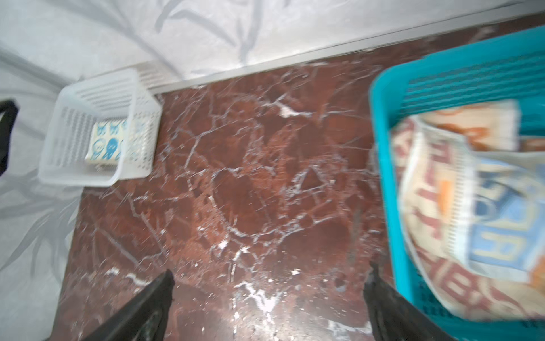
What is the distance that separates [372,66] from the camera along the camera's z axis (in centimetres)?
35.9

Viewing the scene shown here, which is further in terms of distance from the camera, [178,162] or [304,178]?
[178,162]

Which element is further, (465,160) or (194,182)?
(194,182)

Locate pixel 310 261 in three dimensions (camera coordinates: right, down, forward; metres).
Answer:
(0.079, 0.148, 0.339)

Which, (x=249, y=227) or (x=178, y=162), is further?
(x=178, y=162)

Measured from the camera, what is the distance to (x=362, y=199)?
1.070ft

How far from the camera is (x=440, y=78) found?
245 mm

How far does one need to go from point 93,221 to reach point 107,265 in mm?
143

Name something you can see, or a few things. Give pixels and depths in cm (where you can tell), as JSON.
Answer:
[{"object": "blue lettered towel", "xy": [498, 236]}, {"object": "rust-and-cream towel", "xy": [424, 189], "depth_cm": 23.2}]

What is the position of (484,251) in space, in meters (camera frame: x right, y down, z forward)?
(0.265, 0.090, 0.232)

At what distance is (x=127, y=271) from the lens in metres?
0.49

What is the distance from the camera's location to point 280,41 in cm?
41.8

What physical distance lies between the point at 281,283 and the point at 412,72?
36.0cm

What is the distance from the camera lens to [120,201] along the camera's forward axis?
545 millimetres

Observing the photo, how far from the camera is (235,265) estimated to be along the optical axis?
387mm

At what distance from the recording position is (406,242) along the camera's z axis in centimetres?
25.5

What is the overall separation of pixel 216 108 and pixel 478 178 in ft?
1.56

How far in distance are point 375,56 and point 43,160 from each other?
0.86 m
